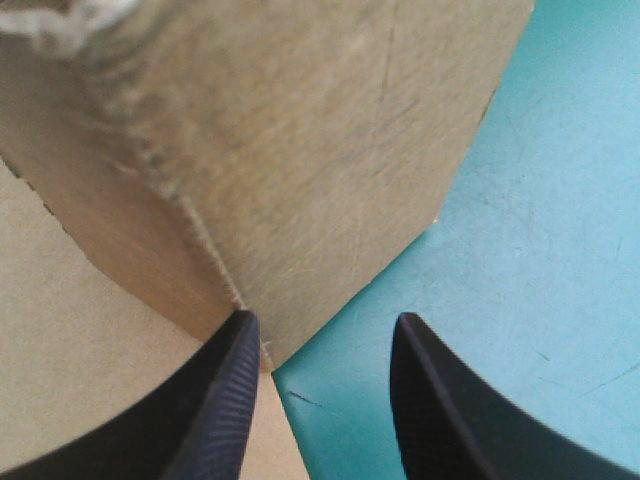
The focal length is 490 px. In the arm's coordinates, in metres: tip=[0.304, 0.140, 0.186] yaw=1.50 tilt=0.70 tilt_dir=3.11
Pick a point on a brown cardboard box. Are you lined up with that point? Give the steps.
Brown cardboard box: at (256, 195)
Going straight down, the gripper lands at: (327, 366)
Offset right in the image: about -0.013 m
Offset up in the image: about 0.025 m
Image right, in the arm's axes = (cos(yaw), sin(yaw)) = (cos(1.50), sin(1.50)) = (0.071, 0.997)
Image up, in the arm's axes = (-sin(yaw), cos(yaw)) = (-0.997, 0.071)
Move = offset right * image right + offset up * image up = -0.013 * (0.071, 0.997) + 0.025 * (-0.997, 0.071) = (-0.026, -0.011) m
Target = tip + move = (0.304, 0.140) + (-0.026, -0.011) = (0.278, 0.129) m
Length of the move = sqrt((-0.026)^2 + (-0.011)^2) = 0.028 m
Lined up (within 0.02 m)? 0.028 >= 0.02, so no
